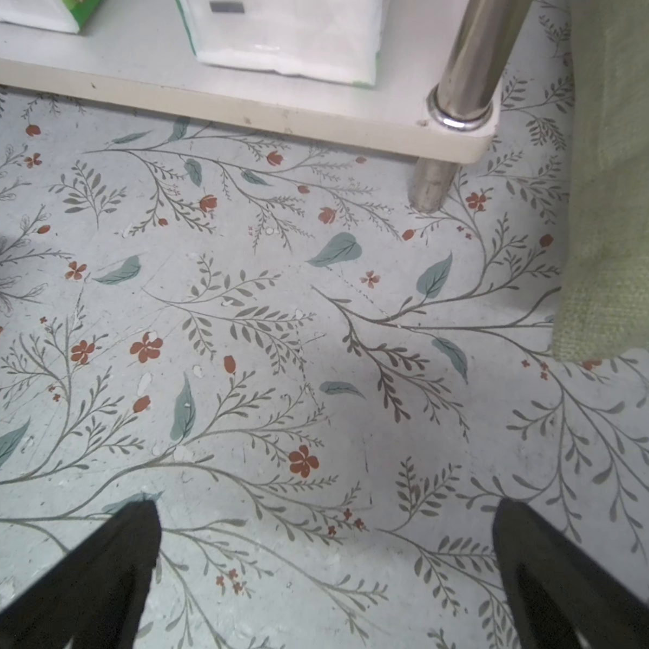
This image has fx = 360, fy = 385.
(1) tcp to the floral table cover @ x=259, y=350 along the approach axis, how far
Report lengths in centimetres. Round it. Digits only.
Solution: 11
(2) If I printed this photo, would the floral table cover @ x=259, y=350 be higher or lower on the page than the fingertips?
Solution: higher
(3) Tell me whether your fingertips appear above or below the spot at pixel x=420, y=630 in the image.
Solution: above
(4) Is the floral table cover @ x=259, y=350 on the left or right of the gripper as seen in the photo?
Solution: left
